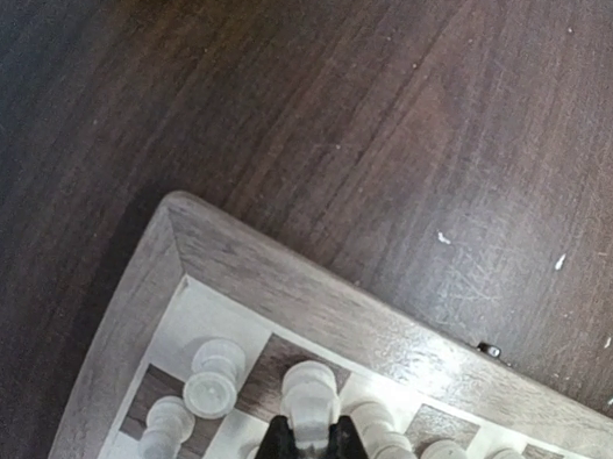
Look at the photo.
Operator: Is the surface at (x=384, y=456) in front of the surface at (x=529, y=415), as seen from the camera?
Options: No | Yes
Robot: Yes
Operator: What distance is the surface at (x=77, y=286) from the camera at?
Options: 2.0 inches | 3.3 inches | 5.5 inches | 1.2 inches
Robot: 5.5 inches
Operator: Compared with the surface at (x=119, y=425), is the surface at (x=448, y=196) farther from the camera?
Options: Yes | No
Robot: Yes
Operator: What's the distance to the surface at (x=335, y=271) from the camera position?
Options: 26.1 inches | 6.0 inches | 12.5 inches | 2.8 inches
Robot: 6.0 inches
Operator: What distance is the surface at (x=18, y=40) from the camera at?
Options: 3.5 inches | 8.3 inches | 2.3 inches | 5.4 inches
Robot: 5.4 inches
